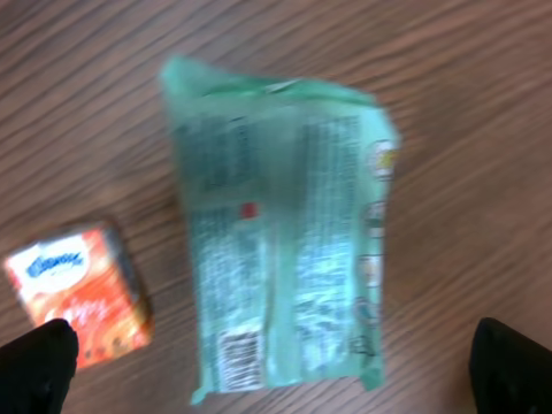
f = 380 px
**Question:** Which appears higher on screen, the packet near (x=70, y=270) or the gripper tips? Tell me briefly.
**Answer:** The packet near (x=70, y=270) is higher in the camera image.

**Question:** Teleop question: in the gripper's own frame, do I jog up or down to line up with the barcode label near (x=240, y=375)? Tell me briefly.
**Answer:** Go down.

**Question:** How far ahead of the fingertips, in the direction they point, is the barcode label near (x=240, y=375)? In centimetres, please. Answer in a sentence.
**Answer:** Ignoring sideways offset, the barcode label near (x=240, y=375) is ahead of the fingertips along the gripper's axis by 2.7 centimetres.

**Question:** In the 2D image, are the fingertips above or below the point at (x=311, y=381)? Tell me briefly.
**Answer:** The fingertips appear above the point at (x=311, y=381) in the 2D image.

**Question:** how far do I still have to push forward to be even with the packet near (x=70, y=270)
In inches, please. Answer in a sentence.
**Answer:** In the pointing direction, the distance still to close between the jaws and the packet near (x=70, y=270) is 3.6 inches.

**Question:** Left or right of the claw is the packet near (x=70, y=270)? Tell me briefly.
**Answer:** Measured against the claw, the packet near (x=70, y=270) lies left.

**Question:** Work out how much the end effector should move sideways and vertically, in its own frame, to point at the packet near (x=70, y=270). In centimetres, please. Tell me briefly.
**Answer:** Move 10.3 centimetres left and 4.4 centimetres down.

